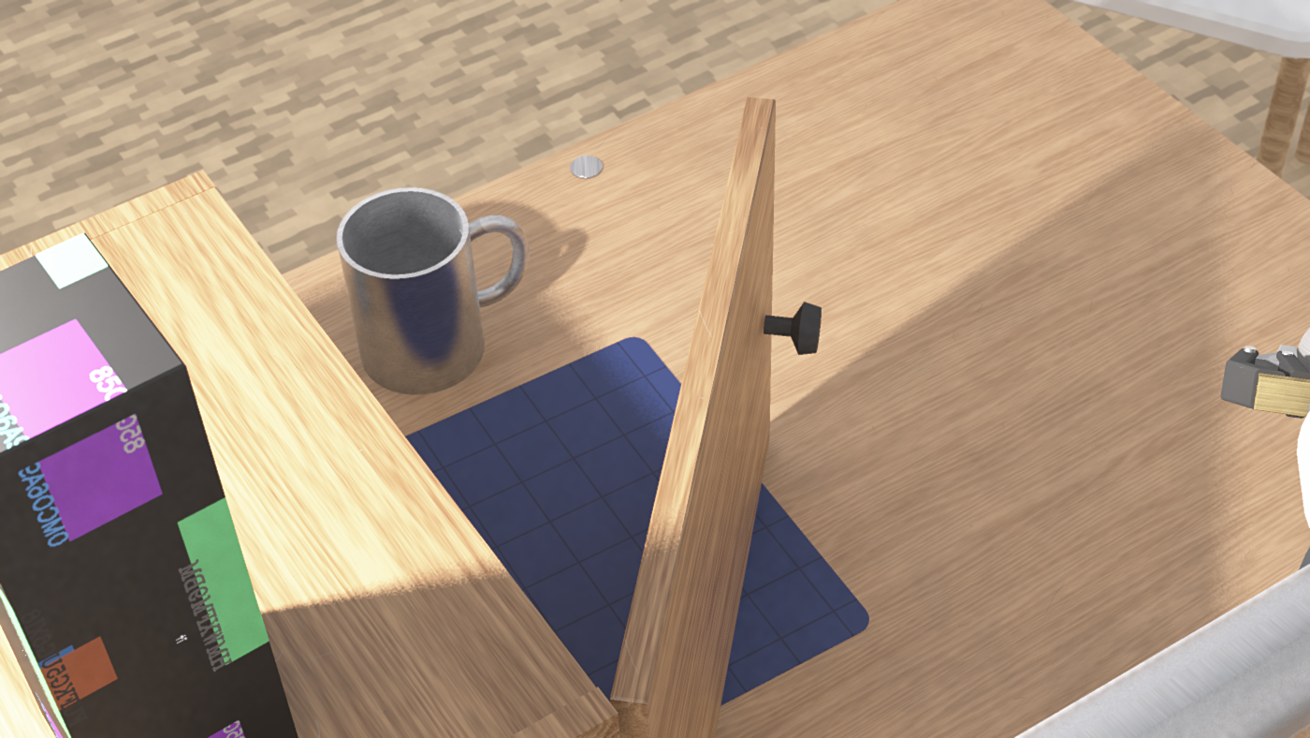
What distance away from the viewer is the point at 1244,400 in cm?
80.6

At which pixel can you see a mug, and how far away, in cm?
[429, 305], 111.8 cm

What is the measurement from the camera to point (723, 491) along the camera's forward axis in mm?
908

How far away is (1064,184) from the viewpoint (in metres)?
1.275

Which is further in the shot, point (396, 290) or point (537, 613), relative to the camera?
point (396, 290)

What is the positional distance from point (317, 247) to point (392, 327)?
47.98 inches

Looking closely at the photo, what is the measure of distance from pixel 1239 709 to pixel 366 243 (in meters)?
0.709

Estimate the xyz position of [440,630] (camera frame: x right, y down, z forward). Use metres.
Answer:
(-0.081, 0.098, 0.744)

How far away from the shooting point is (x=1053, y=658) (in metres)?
1.029

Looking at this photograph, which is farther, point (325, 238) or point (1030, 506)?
point (325, 238)

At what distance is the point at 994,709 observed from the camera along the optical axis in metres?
1.010

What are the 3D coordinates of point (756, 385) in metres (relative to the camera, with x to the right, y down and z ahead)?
(0.052, 0.008, 1.013)

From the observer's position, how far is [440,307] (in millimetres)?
1123

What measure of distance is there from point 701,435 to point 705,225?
0.469 meters

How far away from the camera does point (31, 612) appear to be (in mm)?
586

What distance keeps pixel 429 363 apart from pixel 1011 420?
1.112ft

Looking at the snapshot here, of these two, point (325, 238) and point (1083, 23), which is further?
point (1083, 23)

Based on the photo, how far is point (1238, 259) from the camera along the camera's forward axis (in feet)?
4.015
